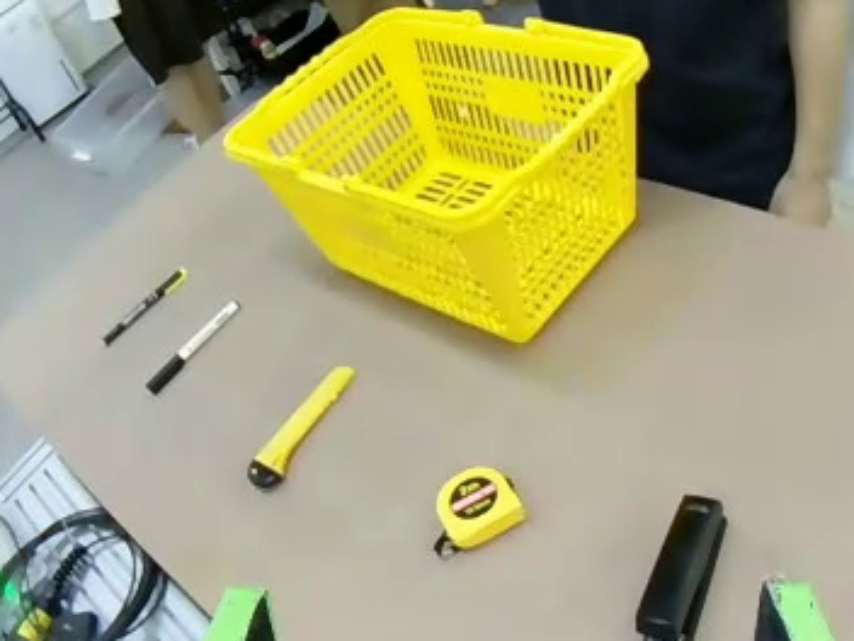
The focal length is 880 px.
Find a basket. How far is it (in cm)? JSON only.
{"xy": [447, 151], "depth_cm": 99.3}
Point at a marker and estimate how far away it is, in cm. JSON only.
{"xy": [173, 367], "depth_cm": 90.1}
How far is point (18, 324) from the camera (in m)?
1.064
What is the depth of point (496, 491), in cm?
66.8
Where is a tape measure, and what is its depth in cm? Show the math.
Position in the image: (481, 503)
Endpoints: (442, 522), (514, 486)
Apparent size = sqrt((514 - 442)^2 + (522 - 486)^2) = 80 px
Physical size ≈ 6.1 cm
Distance from the camera = focal length * physical size / apparent size = 880 * 6.1 / 80 = 67.1 cm
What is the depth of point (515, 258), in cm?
70.2
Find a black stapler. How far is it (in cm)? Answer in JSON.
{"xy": [685, 564], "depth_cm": 56.4}
